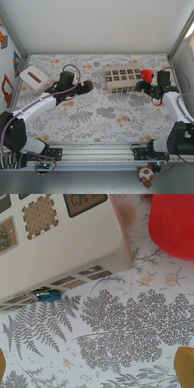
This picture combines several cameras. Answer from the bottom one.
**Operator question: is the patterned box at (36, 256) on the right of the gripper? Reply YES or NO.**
NO

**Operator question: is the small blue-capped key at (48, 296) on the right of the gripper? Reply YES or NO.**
NO

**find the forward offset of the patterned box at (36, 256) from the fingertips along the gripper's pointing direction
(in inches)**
4.0 in

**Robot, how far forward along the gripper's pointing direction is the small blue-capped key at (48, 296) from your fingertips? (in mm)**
130 mm

